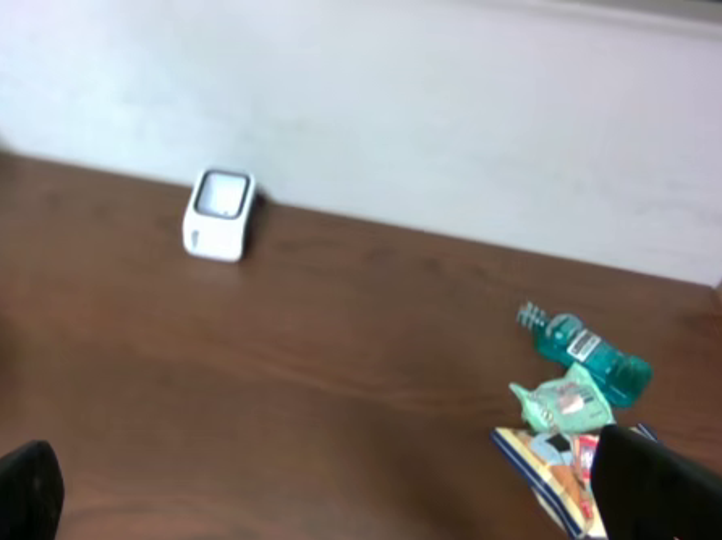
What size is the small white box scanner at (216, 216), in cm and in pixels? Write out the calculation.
True size ≈ 13.4 cm
Endpoints: (208, 257), (227, 170)
Size in pixels = √((227 − 208)² + (257 − 170)²) = 89 px
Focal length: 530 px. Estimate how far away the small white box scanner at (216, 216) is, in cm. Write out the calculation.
Distance from the camera = focal length × true size ÷ size in pixels = 530 × 13.4 ÷ 89 = 79.8 cm
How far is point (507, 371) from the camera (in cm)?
68.6
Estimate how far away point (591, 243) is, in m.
0.821
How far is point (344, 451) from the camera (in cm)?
59.0
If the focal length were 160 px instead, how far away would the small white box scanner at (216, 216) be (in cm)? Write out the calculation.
Distance from the camera = focal length × true size ÷ size in pixels = 160 × 13.4 ÷ 89 = 24.1 cm
